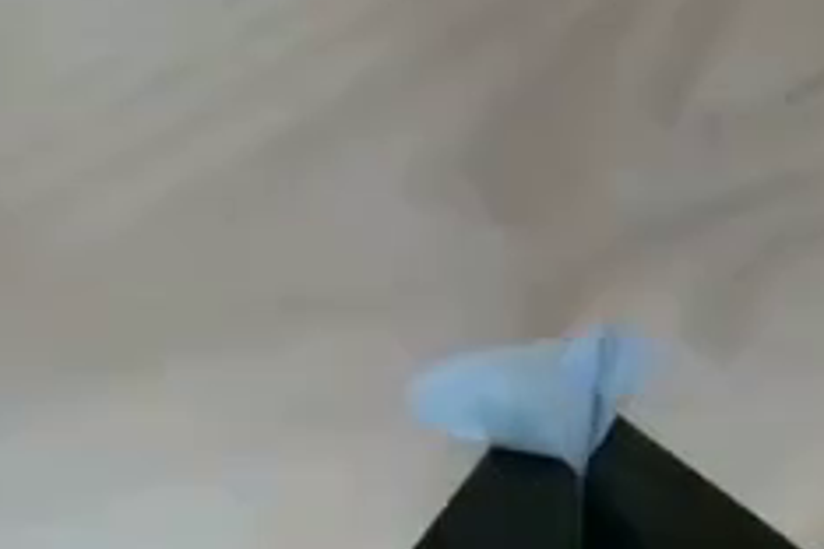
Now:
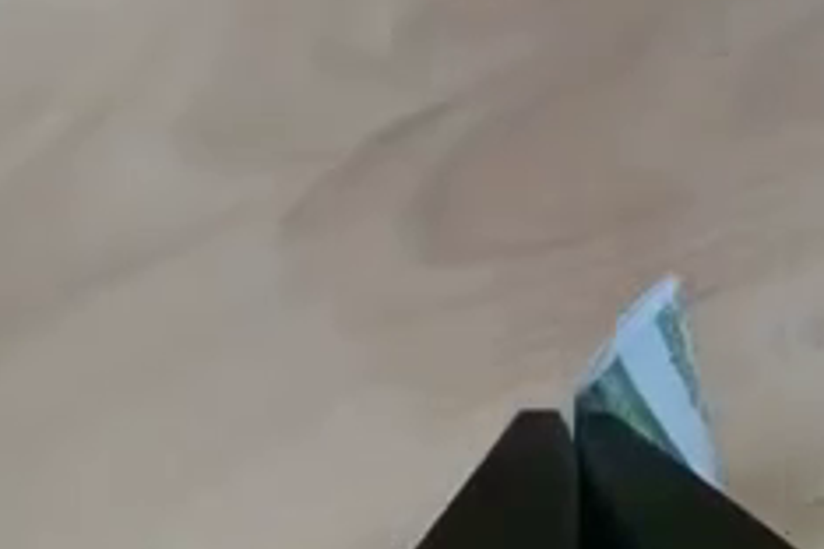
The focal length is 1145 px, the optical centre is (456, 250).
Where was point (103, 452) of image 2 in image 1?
[220, 501]
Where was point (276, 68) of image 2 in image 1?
[587, 114]
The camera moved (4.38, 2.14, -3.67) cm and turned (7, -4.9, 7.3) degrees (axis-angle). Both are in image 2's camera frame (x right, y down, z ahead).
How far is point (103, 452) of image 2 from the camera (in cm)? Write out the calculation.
Match in image 1: (220, 501)
Lens distortion: small
Without the rotation = (220, 501) rotated by (-7, 4.9, -7.3) degrees = (357, 671)
Disparity in x = 357 - 103 = 254 px
Pixels from centre = 357 - 456 = -99 px
Depth = (focal length * move right - pixels from centre * move ahead) / disparity = (1145 * 4.38 - (-99) * (-3.67)) / 254 = (5015.1 - 363.33) / 254 = 4651.77 / 254 = 18.3 cm
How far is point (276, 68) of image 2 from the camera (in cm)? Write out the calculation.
Match in image 1: (587, 114)
Lens distortion: small
Without the rotation = (587, 114) rotated by (-7, 4.9, -7.3) degrees = (676, 232)
Disparity in x = 676 - 276 = 400 px
Pixels from centre = 676 - 456 = 220 px
Depth = (focal length * move right - pixels from centre * move ahead) / disparity = (1145 * 4.38 - 220 * (-3.67)) / 400 = (5015.1 - (-807.4)) / 400 = 5822.5 / 400 = 14.6 cm
